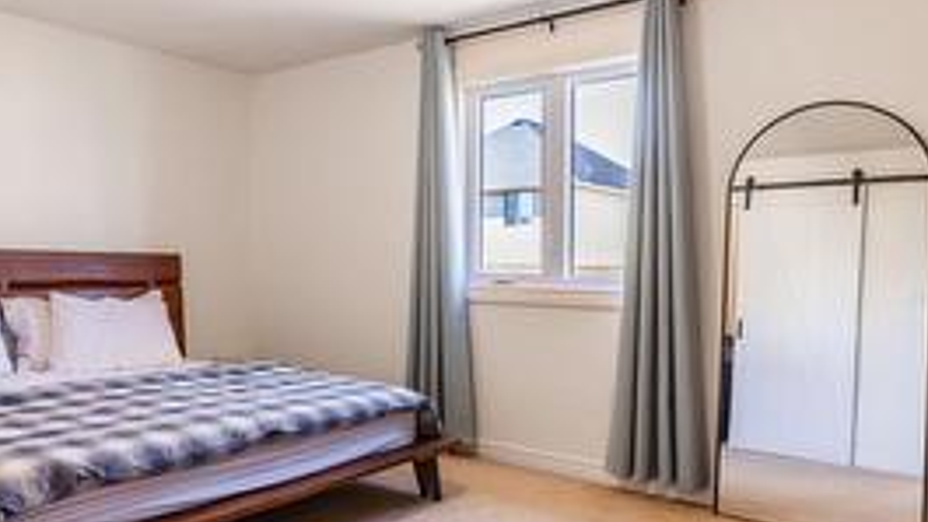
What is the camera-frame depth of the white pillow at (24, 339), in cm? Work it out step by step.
Edges: (24, 296), (31, 373)
Actual span across the line of sight ≈ 38.7 cm
Span in the image = √((31 - 24)² + (373 - 296)²) = 77 px
Focal length ≈ 750 px
Distance = focal length · actual span / span in the image = 750 · 38.7 / 77 = 376.9 cm
